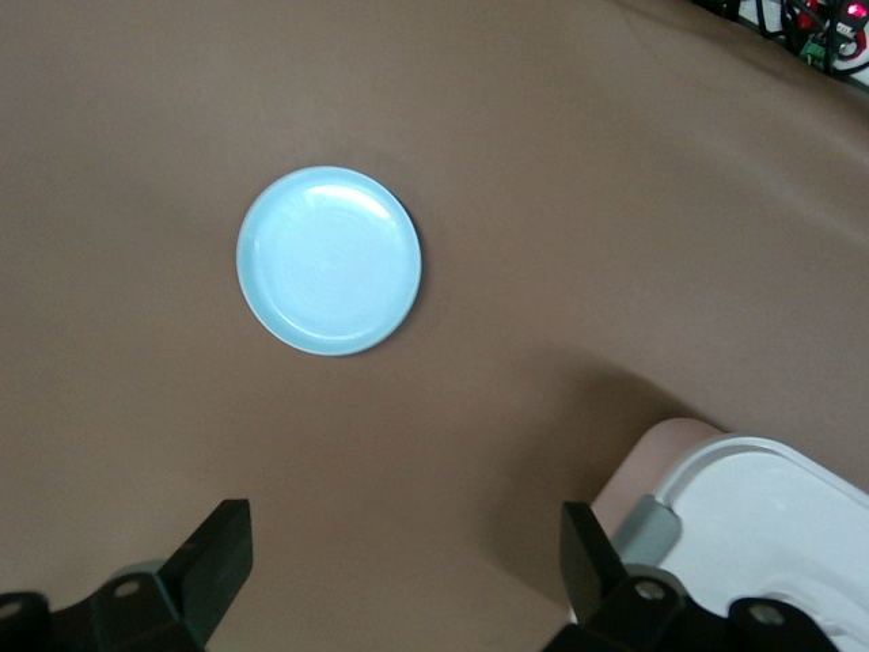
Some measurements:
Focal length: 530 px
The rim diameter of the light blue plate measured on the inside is 0.172 metres.
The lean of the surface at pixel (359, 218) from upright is 85°.
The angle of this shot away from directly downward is 8°.
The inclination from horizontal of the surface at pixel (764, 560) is 2°.
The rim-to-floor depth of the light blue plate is 0.010 metres.
